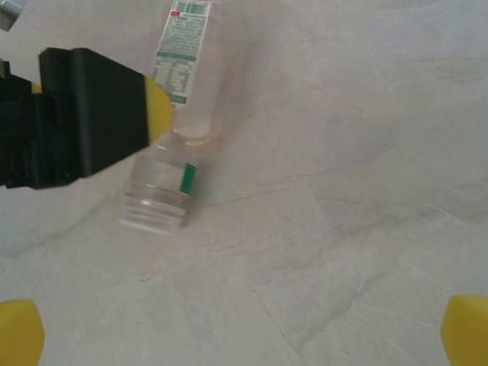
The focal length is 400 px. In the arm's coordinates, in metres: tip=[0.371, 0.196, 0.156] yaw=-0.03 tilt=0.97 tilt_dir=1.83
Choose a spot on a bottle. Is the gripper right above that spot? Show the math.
Bottle: pixel (179, 83)
Where the gripper would land: (344, 343)
Gap right in the picture ≈ -0.077 m
Gap up in the picture ≈ 0.153 m
Picture right, in the arm's axes = (cos(yaw), sin(yaw)) = (cos(-0.03), sin(-0.03)) = (1.000, -0.030)
Picture up, in the arm's axes = (-sin(yaw), cos(yaw)) = (0.030, 1.000)
Move = gap right × picture right + gap up × picture up = -0.077 × (1.000, -0.030) + 0.153 × (0.030, 1.000) = (-0.072, 0.155) m
New position = tip + move = (0.371, 0.196) + (-0.072, 0.155) = (0.299, 0.351) m
Distance to move = √((-0.072)² + 0.155²) = 0.171 m
Lined up (within 0.02 m)? 0.171 ≥ 0.02, so no
